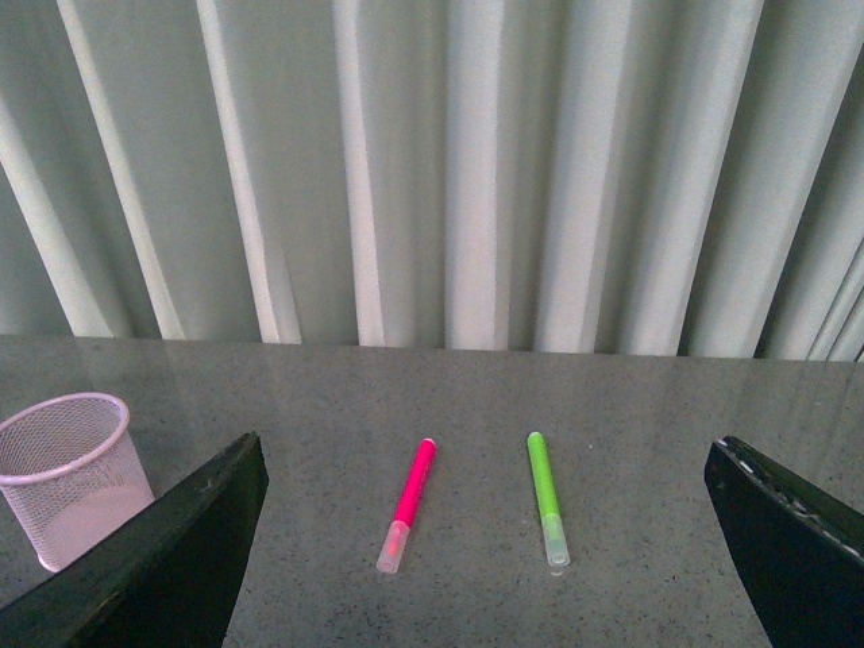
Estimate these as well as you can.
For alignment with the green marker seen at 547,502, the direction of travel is right.
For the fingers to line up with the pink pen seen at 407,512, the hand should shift 0.029 metres to the left.
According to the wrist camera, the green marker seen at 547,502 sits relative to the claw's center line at 0.261 metres down.
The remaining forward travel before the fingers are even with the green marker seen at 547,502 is 0.223 metres.
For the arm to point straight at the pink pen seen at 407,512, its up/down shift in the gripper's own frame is 0.261 metres down.
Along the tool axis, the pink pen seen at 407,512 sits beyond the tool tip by 0.214 metres.
